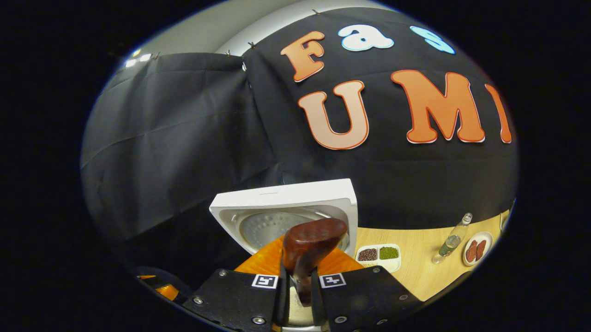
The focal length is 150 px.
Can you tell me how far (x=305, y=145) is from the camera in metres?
0.768

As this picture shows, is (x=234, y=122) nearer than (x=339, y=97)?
No

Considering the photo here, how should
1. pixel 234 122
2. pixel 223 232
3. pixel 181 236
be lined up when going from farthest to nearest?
1. pixel 234 122
2. pixel 223 232
3. pixel 181 236

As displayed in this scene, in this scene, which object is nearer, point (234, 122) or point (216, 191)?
point (216, 191)

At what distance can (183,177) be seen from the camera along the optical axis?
1.635 ft

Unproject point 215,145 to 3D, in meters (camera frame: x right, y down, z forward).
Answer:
(-0.414, -0.138, 0.672)

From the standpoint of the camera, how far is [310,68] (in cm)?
55.2

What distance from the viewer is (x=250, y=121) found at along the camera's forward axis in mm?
889

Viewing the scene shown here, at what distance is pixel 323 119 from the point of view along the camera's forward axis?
0.640 metres

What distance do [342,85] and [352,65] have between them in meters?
0.118

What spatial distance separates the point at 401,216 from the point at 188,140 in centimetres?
108.9

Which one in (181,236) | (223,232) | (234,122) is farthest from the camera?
(234,122)

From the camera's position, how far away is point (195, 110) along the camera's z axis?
58.4cm

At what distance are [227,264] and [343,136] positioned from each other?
3.097 feet

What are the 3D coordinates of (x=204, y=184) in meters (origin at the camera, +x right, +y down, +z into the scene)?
(-0.425, 0.079, 0.585)

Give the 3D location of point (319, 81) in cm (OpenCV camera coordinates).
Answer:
(10.5, -46.0, 56.2)

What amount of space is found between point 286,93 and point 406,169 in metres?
0.720

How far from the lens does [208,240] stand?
1.740ft

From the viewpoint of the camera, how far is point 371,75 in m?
0.413

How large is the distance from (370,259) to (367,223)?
1.042 feet

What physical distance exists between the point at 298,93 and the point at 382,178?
0.609 meters

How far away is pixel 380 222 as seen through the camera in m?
0.632

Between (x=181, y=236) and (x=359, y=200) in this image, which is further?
(x=359, y=200)
